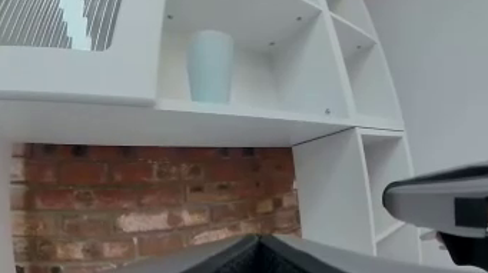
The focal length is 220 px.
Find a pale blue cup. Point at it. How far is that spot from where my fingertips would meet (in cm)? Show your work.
Where the fingertips would meet: pixel (275, 232), depth ≈ 11.0 cm
Pale blue cup: pixel (209, 66), depth ≈ 30.4 cm
Ahead = object depth - fingertip depth = 30.4 - 11.0 = 19.4 cm
Right of the fingertips ≈ -8.3 cm
Down from the fingertips ≈ -15.2 cm
Straight-line distance = sqrt(ahead^2 + right^2 + down^2) = sqrt(19.4^2 + (-8.3)^2 + (-15.2)^2) = 26.0 cm
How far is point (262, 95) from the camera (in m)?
0.65
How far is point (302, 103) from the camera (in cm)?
57.7
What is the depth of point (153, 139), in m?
0.40
